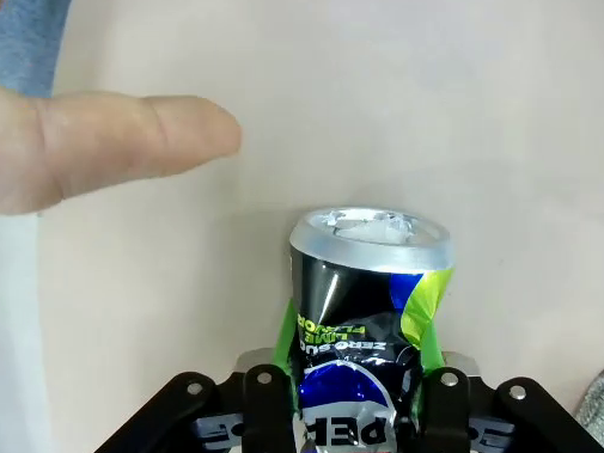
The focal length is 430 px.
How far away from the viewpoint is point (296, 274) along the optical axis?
12.8 cm

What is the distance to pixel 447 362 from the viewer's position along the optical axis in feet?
0.409

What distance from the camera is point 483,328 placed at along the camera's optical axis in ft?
0.522

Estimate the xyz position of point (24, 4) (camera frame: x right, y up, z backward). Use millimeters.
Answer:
(-118, 91, -138)

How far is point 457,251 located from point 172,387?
4.25 inches

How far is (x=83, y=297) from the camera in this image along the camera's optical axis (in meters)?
0.163

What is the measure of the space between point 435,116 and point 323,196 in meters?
0.049

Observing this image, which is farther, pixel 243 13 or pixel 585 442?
pixel 243 13

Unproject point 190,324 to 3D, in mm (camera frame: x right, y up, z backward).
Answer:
(-44, -38, -163)

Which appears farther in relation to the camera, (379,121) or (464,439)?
(379,121)

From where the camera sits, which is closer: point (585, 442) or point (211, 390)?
point (585, 442)

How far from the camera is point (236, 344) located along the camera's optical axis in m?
0.164

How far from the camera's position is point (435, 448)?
87 mm

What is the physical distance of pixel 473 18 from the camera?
0.441 feet

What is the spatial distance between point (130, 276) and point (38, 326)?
59 millimetres

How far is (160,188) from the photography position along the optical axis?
0.499 ft

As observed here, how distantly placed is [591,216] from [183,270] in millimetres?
162
